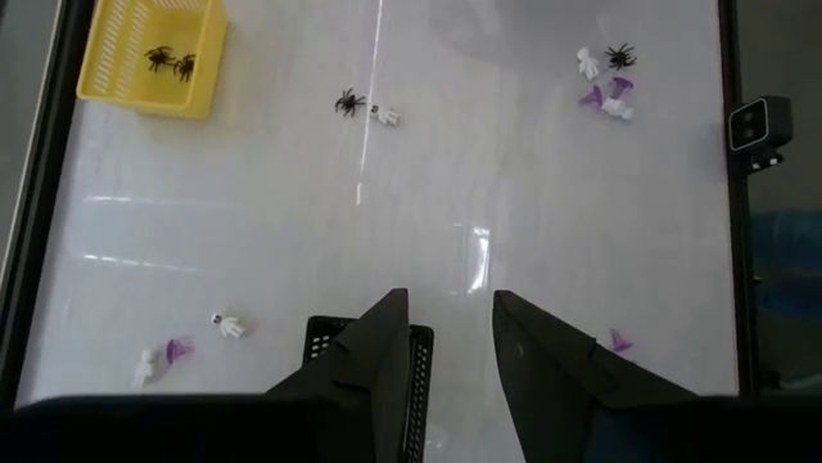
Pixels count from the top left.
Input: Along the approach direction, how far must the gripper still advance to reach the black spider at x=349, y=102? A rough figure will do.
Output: 38 cm ahead.
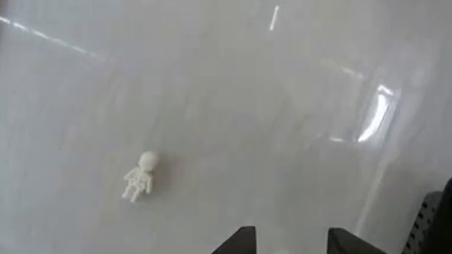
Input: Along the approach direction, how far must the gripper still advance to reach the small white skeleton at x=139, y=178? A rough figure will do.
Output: 14 cm ahead.
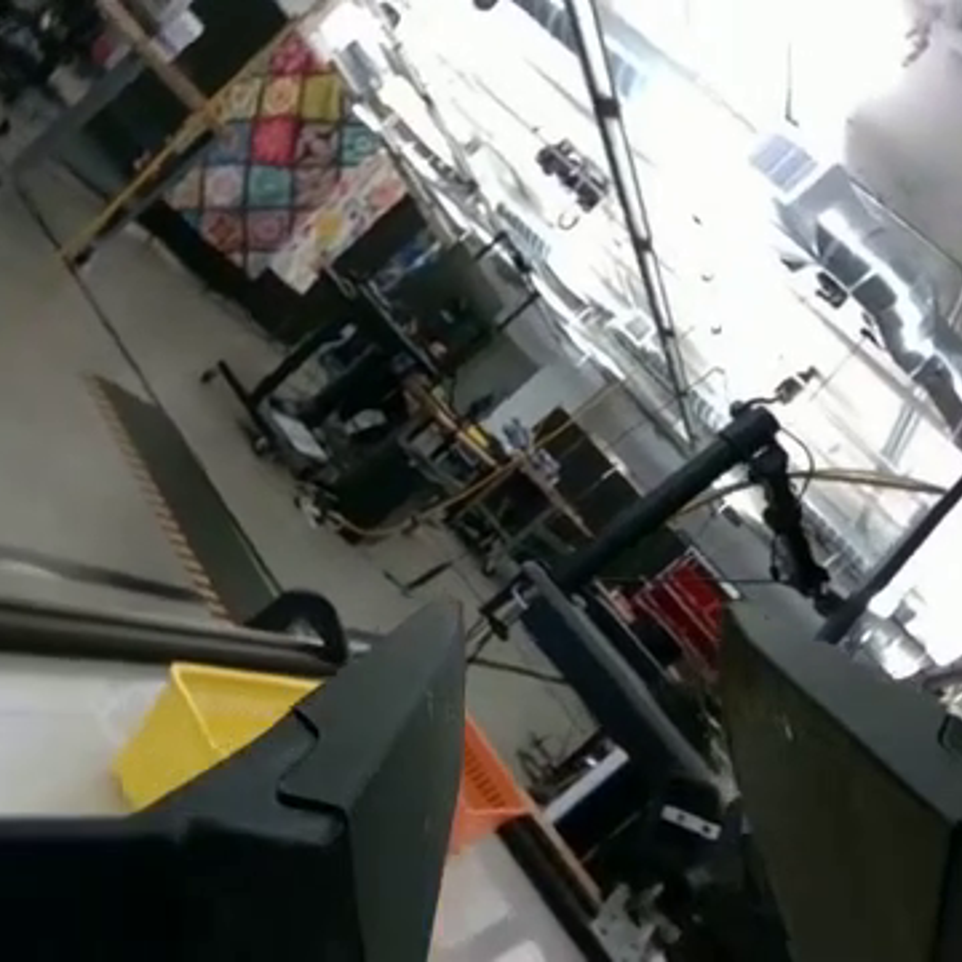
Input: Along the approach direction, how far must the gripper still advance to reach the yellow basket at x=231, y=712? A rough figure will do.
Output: 29 cm ahead.
